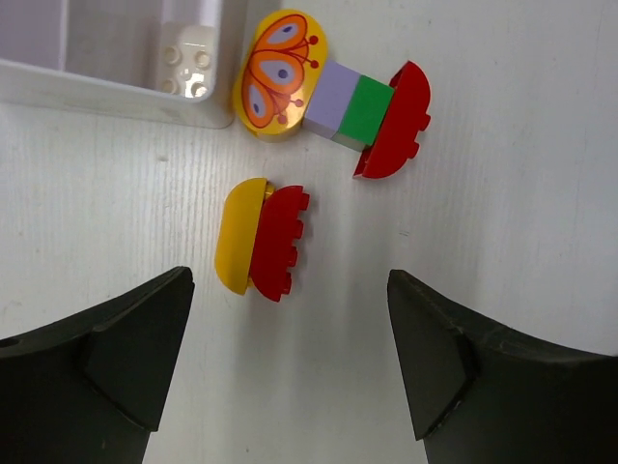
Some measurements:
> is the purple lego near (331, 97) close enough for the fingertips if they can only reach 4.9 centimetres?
No.
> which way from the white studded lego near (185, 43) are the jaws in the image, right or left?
Right.
